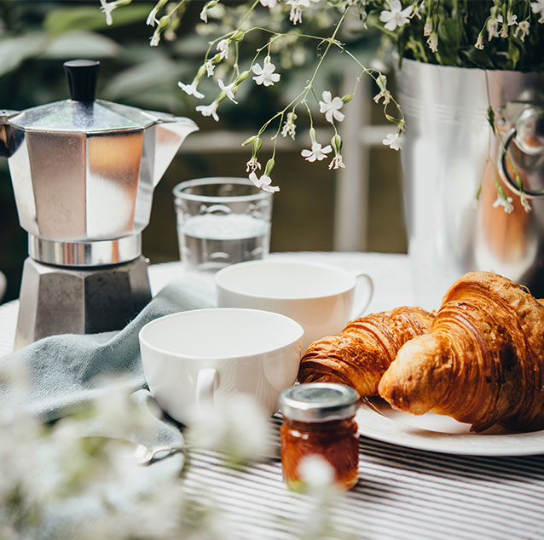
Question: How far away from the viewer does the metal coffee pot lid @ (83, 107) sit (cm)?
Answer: Around 82.8 cm.

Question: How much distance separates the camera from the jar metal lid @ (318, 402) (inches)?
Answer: Around 25.6 in.

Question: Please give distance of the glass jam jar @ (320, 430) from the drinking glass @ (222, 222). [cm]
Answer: Around 38.0 cm.

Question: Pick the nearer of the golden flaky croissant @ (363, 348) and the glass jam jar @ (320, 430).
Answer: The glass jam jar.

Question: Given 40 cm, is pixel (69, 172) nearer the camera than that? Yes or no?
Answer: No.

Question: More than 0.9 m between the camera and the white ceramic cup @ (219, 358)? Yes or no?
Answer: No.

